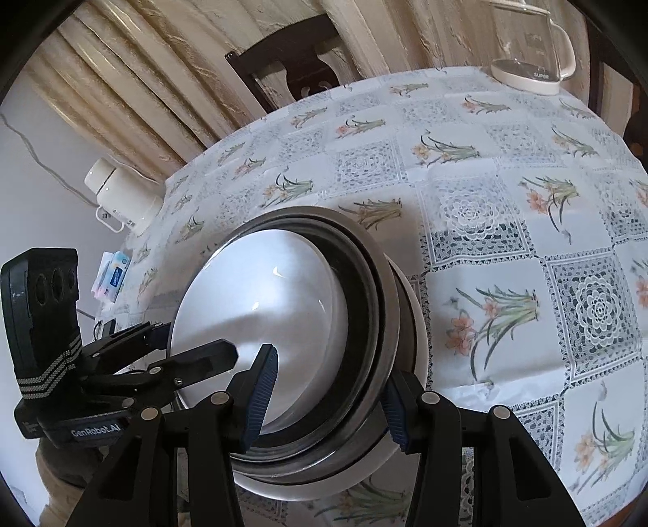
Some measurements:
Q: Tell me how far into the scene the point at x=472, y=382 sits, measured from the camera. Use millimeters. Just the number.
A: 133
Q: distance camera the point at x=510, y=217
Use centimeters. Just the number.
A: 16.5
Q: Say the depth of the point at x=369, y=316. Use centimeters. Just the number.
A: 10.4
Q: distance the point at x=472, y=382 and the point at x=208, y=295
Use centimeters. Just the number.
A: 18.4
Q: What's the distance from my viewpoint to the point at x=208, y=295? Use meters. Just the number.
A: 0.155
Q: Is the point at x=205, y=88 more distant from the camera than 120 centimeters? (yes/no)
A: no
